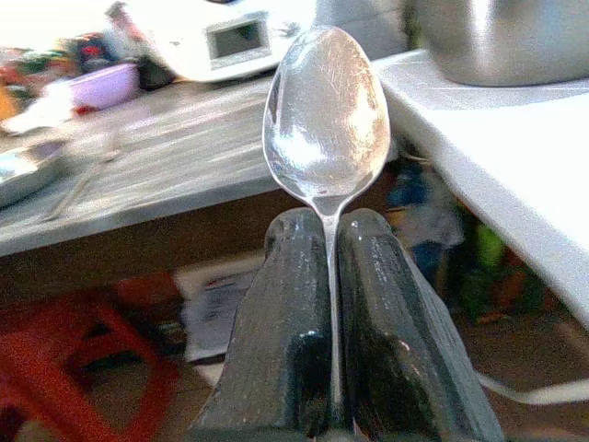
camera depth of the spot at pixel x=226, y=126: 0.48 meters
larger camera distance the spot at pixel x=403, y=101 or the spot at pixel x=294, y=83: the spot at pixel x=403, y=101
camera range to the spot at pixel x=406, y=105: 0.42 meters
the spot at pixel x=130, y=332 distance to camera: 0.93 meters
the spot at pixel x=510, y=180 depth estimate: 0.25 meters
